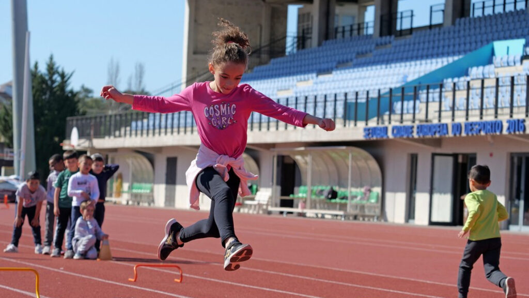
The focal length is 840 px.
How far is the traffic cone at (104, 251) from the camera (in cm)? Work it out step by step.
Endpoints: (105, 239), (105, 260)
Physical size ~ 36.2 cm
Size in pixels = 260 - 239 = 21 px
Depth = focal length * physical size / size in pixels = 840 * 36.2 / 21 = 1448.0 cm
